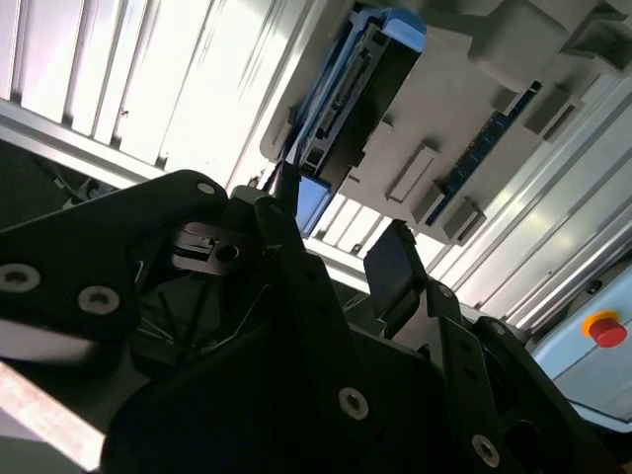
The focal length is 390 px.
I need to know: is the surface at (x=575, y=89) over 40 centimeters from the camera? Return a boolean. False
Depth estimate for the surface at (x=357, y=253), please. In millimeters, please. Its depth is about 397 millimeters.
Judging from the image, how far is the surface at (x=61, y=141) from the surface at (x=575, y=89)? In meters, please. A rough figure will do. Somewhere around 0.42 meters.
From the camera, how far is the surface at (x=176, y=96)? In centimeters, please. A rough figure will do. About 31 centimeters from the camera.
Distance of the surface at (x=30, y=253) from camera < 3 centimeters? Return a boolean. False
